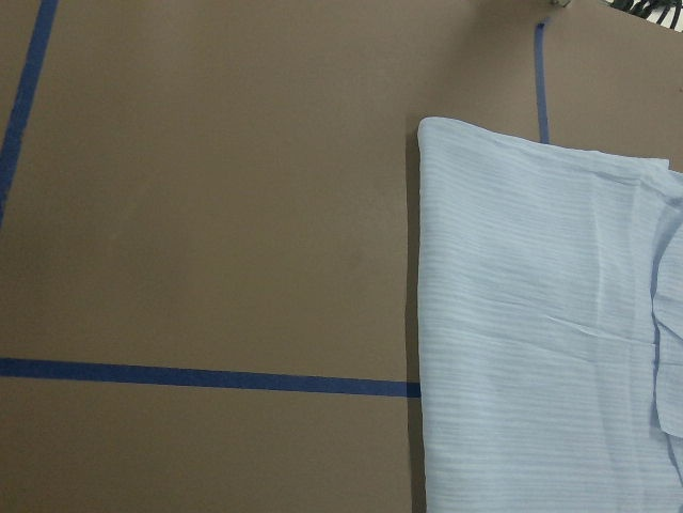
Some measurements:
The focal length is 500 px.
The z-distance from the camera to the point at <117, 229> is twelve inches.
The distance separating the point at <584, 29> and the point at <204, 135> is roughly sixteen inches.
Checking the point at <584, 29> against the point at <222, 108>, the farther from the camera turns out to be the point at <584, 29>.
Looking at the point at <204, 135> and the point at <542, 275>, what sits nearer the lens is the point at <204, 135>.
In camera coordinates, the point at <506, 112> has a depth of seventeen inches.
